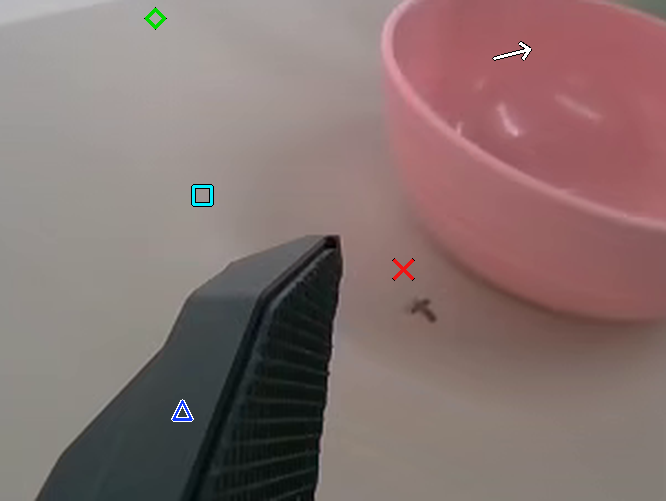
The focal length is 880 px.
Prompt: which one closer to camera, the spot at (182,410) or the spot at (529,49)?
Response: the spot at (182,410)

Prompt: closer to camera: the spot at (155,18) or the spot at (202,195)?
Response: the spot at (202,195)

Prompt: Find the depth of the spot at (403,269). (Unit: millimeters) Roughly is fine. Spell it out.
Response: two hundred sixty-four millimetres

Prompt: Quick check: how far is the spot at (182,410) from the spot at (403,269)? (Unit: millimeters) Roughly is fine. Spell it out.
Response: one hundred ninety-five millimetres

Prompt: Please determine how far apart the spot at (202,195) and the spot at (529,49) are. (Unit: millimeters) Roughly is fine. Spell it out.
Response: one hundred twenty-nine millimetres

